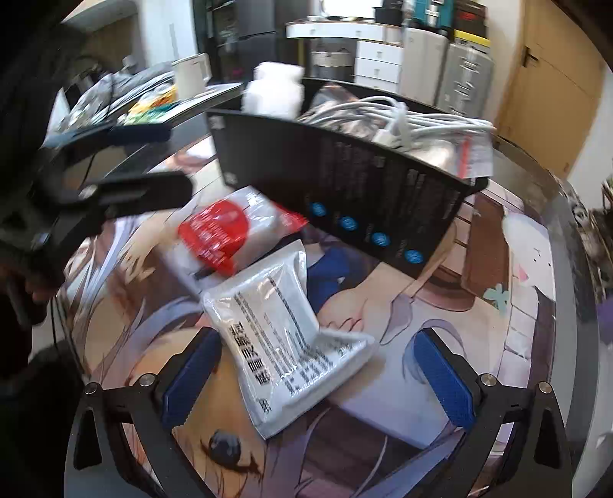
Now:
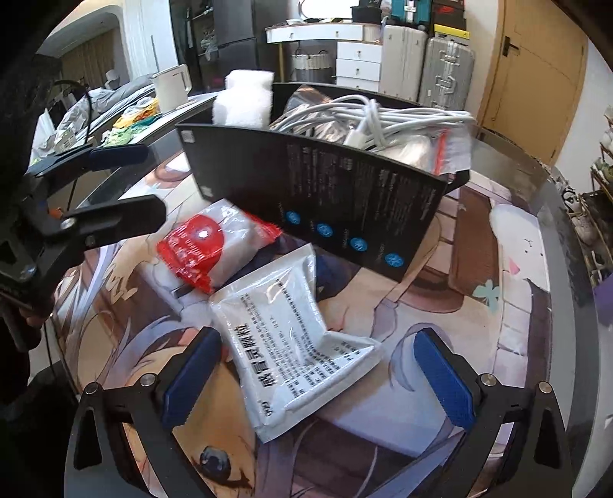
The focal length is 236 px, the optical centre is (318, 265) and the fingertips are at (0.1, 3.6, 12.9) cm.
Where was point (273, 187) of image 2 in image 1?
[301, 178]
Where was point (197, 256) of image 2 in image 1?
[221, 240]
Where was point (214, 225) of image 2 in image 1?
[239, 211]
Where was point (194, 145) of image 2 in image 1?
[222, 132]
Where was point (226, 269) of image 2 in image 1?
[249, 254]
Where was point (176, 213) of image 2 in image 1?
[197, 198]
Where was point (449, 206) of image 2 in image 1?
[465, 210]
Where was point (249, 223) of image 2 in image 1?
[274, 211]
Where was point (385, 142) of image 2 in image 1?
[411, 144]
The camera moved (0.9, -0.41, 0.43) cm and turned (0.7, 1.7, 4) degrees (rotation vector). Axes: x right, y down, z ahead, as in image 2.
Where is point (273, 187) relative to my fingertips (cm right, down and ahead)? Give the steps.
Same point in image 1: (301, 178)
Lens distortion: too large to triangulate
Depth ≈ 14.0 cm
Right of the camera ≈ -2.8 cm
Down from the camera ≈ -4.8 cm
From the fingertips = (right, down, depth) - fingertips = (-2.8, -4.8, 14.0) - (0.1, 3.6, 12.9) = (-2.9, -8.4, 1.1) cm
Between the fingers? no
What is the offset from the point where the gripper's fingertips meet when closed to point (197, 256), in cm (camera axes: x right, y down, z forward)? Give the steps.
Same point in image 1: (221, 240)
Lens distortion: too large to triangulate
Depth ≈ 12.7 cm
Right of the camera ≈ -7.2 cm
Down from the camera ≈ -0.5 cm
From the fingertips = (right, down, depth) - fingertips = (-7.2, -0.5, 12.7) - (0.1, 3.6, 12.9) = (-7.3, -4.1, -0.2) cm
Between the fingers? no
